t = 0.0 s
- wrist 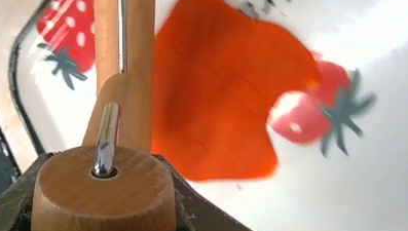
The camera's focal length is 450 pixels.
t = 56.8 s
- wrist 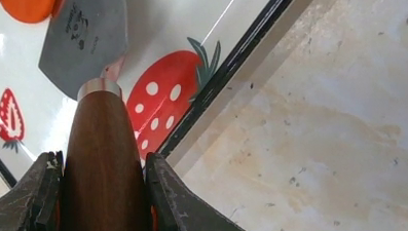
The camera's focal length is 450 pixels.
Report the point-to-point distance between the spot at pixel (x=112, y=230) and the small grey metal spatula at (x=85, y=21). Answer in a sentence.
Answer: Going straight from the spot at pixel (x=112, y=230) to the small grey metal spatula at (x=85, y=21) covers 154 millimetres.
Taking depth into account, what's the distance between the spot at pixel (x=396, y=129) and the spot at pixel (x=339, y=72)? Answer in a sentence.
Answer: Going straight from the spot at pixel (x=396, y=129) to the spot at pixel (x=339, y=72) covers 30 millimetres.
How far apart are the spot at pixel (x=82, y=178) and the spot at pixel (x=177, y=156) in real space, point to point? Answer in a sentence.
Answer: Going straight from the spot at pixel (x=82, y=178) to the spot at pixel (x=177, y=156) covers 117 millimetres.
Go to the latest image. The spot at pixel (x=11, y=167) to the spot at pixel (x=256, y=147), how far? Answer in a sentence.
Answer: The spot at pixel (x=11, y=167) and the spot at pixel (x=256, y=147) sit about 194 millimetres from each other.
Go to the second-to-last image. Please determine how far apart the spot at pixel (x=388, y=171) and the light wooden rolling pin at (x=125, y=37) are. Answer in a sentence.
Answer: The direct distance between the spot at pixel (x=388, y=171) and the light wooden rolling pin at (x=125, y=37) works out to 134 millimetres.
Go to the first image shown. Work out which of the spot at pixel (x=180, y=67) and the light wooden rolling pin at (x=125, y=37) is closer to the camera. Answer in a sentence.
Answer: Of the spot at pixel (x=180, y=67) and the light wooden rolling pin at (x=125, y=37), the one in front from the camera's view is the light wooden rolling pin at (x=125, y=37).
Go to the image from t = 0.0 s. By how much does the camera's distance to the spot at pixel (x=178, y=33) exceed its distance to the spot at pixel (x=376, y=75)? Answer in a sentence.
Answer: Along the optical axis, the spot at pixel (x=178, y=33) is offset behind the spot at pixel (x=376, y=75) by 50 millimetres.
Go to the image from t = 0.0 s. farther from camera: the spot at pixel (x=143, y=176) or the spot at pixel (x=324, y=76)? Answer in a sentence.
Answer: Looking at the spot at pixel (x=143, y=176) and the spot at pixel (x=324, y=76), the one further back is the spot at pixel (x=324, y=76).
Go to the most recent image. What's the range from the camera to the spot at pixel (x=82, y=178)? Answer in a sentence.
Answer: The picture puts the spot at pixel (x=82, y=178) at a depth of 124 millimetres.
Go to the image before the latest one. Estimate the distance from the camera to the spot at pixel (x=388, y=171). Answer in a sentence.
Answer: The spot at pixel (x=388, y=171) sits 218 millimetres from the camera.
